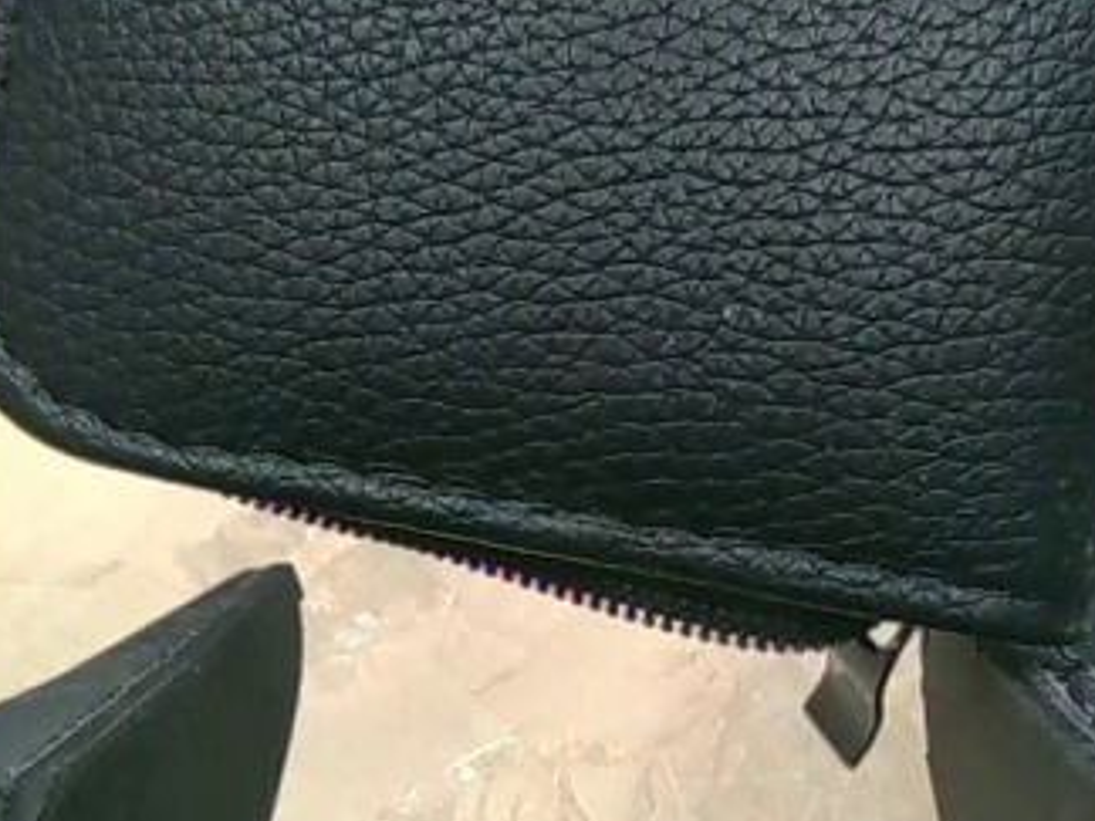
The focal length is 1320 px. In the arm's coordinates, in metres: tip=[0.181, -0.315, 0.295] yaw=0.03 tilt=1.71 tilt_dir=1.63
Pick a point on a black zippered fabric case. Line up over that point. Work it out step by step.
Black zippered fabric case: at (596, 59)
Spot straight below the gripper: (607, 616)
Offset right in the picture ≈ -0.014 m
Offset up in the picture ≈ -0.003 m
Picture right, in the arm's axes = (cos(yaw), sin(yaw)) = (cos(0.03), sin(0.03)) = (1.000, 0.030)
Picture up, in the arm's axes = (-sin(yaw), cos(yaw)) = (-0.030, 1.000)
Move = offset right × picture right + offset up × picture up = -0.014 × (1.000, 0.030) + (-0.003) × (-0.030, 1.000) = (-0.014, -0.003) m
Goal = tip + move = (0.181, -0.315) + (-0.014, -0.003) = (0.167, -0.318) m
Length of the move = √((-0.014)² + (-0.003)²) = 0.014 m
Lined up before moving (within 0.02 m)? 0.014 < 0.02, so yes
